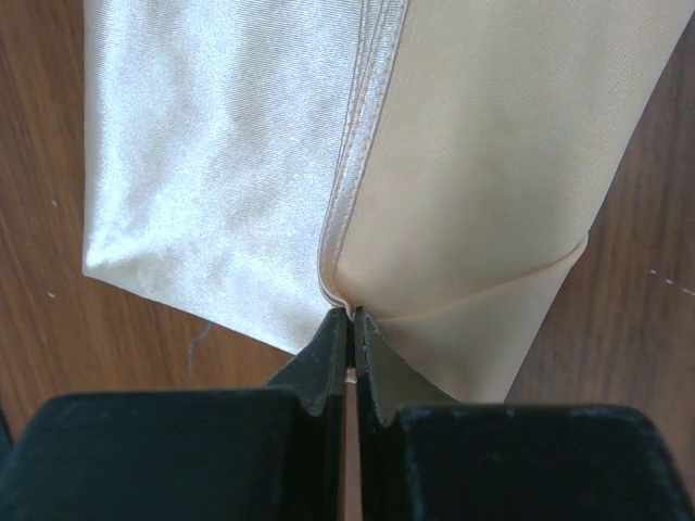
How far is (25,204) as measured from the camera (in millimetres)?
191

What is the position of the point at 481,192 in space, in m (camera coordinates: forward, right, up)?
(0.127, 0.037, 0.022)

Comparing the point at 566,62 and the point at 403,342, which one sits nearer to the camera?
the point at 566,62

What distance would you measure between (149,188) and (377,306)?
3.89 inches

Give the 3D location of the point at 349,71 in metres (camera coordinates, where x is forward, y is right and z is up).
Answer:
(0.128, -0.002, 0.059)

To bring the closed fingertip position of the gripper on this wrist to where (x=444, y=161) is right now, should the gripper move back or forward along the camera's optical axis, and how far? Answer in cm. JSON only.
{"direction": "back", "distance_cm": 2.2}

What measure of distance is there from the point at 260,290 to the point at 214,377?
2.15 inches

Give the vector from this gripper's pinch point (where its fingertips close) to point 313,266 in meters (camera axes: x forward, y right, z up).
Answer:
(0.005, -0.014, 0.018)

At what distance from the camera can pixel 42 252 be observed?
0.198 m

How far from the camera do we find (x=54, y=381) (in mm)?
228

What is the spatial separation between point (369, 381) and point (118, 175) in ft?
0.454

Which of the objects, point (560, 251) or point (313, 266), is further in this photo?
point (313, 266)

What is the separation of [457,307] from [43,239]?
7.37 inches

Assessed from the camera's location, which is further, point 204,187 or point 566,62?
point 204,187

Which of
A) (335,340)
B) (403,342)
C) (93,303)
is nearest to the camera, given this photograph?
(335,340)

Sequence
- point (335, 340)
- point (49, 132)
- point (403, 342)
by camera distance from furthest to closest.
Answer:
point (49, 132), point (403, 342), point (335, 340)

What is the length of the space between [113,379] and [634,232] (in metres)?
0.231

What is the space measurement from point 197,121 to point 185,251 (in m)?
0.050

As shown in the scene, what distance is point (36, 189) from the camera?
0.610 feet

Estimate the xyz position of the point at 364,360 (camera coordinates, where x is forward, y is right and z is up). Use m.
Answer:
(0.098, 0.002, -0.021)

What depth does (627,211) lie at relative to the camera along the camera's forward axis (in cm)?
12.0

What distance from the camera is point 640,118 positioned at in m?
0.112

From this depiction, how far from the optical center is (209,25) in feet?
0.447

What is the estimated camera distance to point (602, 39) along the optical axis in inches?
4.21

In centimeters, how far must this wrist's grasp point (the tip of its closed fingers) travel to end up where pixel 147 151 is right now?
9.9

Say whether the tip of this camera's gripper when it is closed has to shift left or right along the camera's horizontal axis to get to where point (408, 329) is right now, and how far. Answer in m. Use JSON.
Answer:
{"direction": "right", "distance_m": 0.019}

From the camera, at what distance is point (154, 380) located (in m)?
0.203
